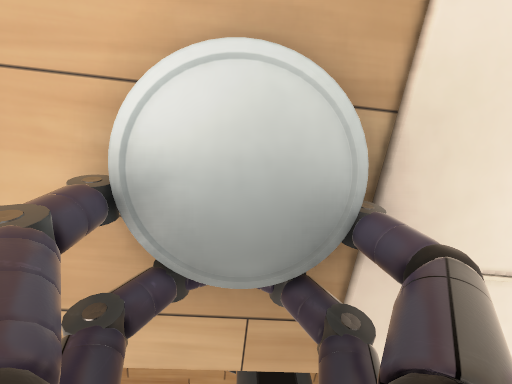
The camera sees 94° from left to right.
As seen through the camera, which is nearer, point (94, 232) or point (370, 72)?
point (370, 72)

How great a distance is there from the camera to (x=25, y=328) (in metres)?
0.043

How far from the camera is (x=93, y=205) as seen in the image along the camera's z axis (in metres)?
0.098

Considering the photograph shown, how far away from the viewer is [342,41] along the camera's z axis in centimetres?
12.6

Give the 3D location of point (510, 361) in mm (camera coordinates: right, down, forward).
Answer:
(50, 33, 47)

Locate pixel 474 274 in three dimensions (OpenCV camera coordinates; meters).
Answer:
(0.064, 0.024, 0.071)

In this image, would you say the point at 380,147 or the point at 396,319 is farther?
the point at 380,147

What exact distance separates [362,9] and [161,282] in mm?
170

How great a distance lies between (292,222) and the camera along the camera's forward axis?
114 millimetres

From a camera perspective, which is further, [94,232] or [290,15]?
[94,232]

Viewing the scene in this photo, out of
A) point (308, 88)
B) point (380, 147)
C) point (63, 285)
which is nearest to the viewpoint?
point (308, 88)

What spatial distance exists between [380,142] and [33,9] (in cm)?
19.4

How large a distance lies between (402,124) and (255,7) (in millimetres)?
100

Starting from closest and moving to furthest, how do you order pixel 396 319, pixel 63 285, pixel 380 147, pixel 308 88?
1. pixel 396 319
2. pixel 308 88
3. pixel 380 147
4. pixel 63 285

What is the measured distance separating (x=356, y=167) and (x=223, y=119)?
0.198 ft

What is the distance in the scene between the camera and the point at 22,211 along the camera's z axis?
0.075 meters

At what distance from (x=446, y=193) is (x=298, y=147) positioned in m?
0.111

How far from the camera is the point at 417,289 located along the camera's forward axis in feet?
0.212

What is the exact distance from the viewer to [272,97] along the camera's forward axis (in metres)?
0.095

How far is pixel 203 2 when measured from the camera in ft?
0.386

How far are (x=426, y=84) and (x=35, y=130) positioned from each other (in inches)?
8.46

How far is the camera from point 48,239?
2.79 inches

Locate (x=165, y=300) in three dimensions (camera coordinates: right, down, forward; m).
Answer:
(-0.044, 0.053, 0.117)
